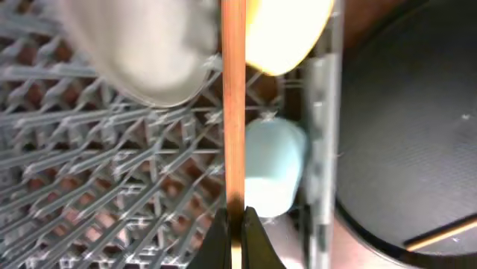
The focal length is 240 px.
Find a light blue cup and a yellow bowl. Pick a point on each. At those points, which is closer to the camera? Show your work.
Light blue cup: at (275, 168), depth ≈ 22.0 cm
Yellow bowl: at (287, 33), depth ≈ 18.4 cm
Comparison: 18.4 < 22.0
Closer: yellow bowl
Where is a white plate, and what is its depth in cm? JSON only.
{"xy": [141, 51], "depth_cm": 20.4}
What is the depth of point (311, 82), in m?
0.255
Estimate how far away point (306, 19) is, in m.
0.176
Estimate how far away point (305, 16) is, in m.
0.175
